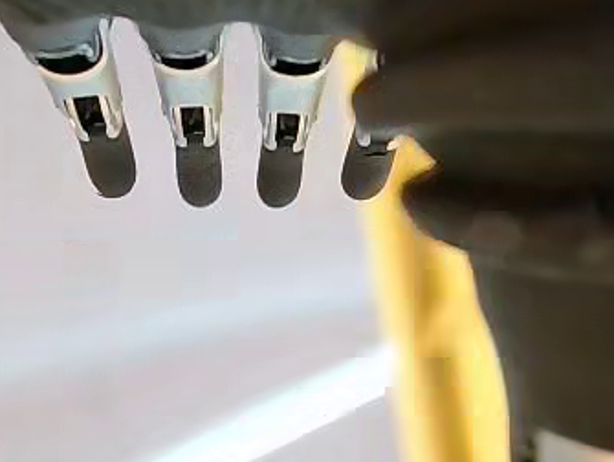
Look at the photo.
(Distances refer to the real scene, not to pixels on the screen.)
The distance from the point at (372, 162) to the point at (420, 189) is 101mm.
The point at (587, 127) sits 66mm from the camera.
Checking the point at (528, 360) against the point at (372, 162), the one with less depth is the point at (528, 360).
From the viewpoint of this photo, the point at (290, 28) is 87mm away.
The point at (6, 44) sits 573mm from the camera.
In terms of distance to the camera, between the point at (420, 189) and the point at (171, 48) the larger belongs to the point at (171, 48).
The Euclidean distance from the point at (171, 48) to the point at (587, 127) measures 112mm.
